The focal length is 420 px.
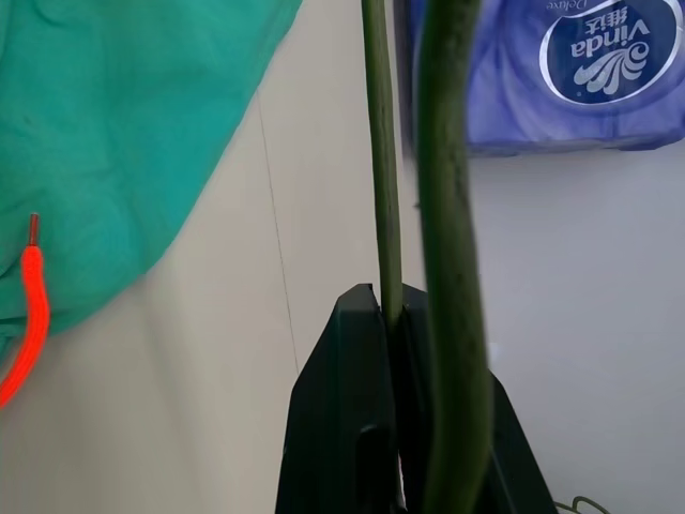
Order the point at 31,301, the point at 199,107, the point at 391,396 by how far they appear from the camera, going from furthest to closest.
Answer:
1. the point at 199,107
2. the point at 31,301
3. the point at 391,396

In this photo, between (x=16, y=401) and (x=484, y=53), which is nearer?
(x=16, y=401)

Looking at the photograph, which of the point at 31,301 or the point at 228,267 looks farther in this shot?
the point at 228,267

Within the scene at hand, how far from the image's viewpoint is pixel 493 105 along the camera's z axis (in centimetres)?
41.7

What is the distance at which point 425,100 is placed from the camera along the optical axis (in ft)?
0.215

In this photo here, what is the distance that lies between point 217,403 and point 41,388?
0.089 meters

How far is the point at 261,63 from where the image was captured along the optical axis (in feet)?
0.793

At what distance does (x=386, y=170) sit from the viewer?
9.4 centimetres

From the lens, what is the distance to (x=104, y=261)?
0.508 ft

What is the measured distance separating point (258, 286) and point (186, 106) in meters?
0.105

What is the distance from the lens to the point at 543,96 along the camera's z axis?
1.360 feet

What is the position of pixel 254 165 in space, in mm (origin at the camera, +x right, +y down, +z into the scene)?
(-49, -53, 245)

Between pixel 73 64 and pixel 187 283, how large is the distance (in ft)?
0.323

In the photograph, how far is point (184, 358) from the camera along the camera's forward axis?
19.8 centimetres

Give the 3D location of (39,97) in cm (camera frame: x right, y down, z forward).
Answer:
(-9.6, -5.1, 13.4)

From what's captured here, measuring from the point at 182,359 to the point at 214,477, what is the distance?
0.218 feet

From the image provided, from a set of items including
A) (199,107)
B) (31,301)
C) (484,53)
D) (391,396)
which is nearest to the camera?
(391,396)

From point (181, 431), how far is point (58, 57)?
0.521 feet

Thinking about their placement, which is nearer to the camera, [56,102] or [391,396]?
[391,396]

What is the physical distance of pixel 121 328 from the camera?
6.68 inches

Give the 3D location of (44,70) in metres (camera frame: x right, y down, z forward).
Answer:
(-0.095, -0.060, 0.135)

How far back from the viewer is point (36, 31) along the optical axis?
134mm

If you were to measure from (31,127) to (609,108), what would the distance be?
468mm
